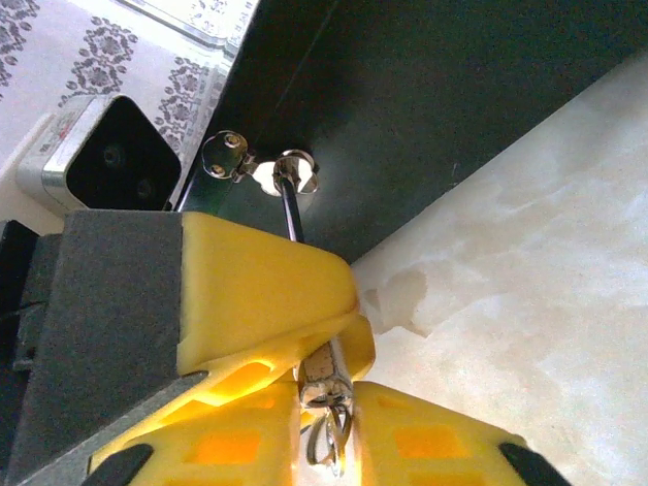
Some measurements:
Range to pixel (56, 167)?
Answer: ~0.123 m
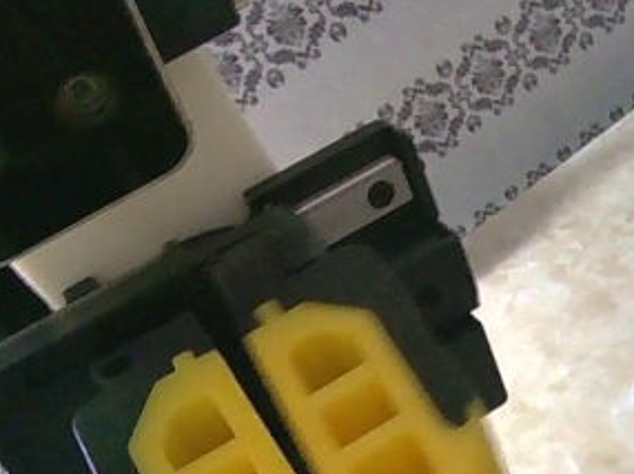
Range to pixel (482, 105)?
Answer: ~0.752 m
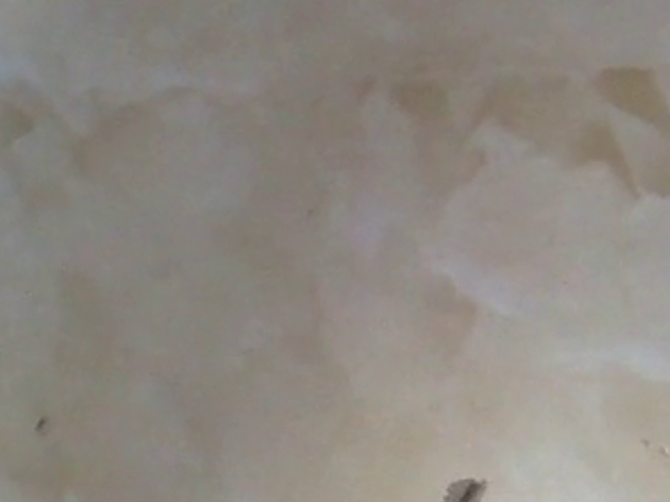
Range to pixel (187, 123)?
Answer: ~0.181 m
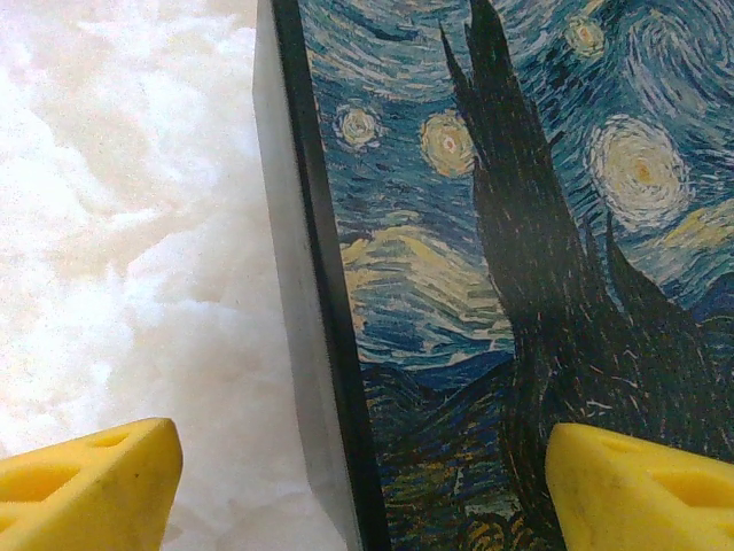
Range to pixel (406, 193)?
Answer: ~0.097 m
